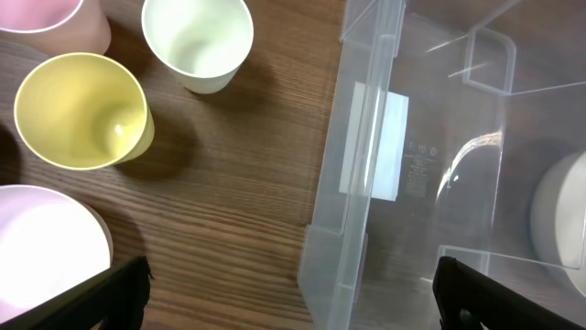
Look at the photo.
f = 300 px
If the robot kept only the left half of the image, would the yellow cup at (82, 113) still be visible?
yes
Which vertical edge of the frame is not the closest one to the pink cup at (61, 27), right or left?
right
